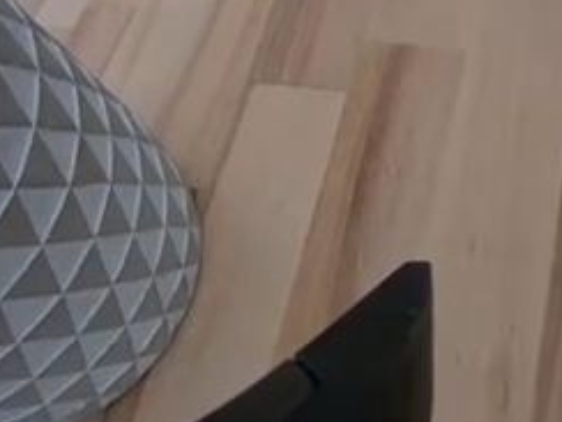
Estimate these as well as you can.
Please tell me whether the point at (411, 199) or the point at (100, 197) is farther from the camera.

point at (411, 199)

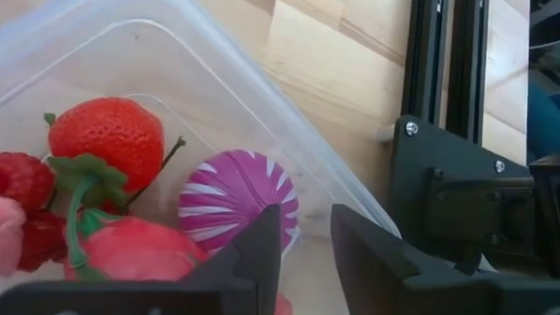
Please tell me whether the point at (307, 37) or the point at (485, 214) is farther from the camera.

point at (307, 37)

